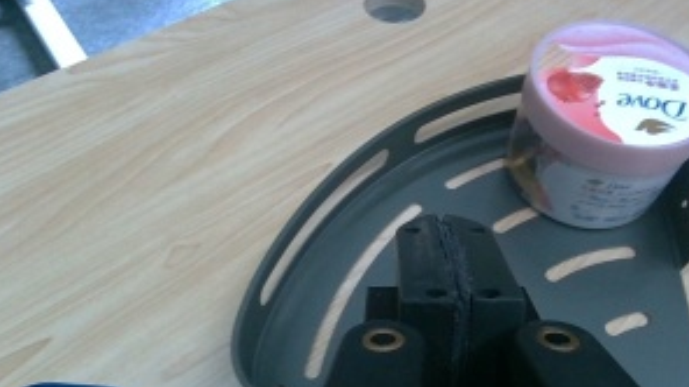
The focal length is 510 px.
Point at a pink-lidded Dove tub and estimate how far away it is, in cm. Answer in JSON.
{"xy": [618, 110], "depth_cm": 24.3}
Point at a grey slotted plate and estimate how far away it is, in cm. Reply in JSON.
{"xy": [406, 178], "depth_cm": 30.4}
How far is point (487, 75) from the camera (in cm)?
36.3
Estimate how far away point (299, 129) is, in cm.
33.0
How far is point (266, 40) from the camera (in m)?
0.38
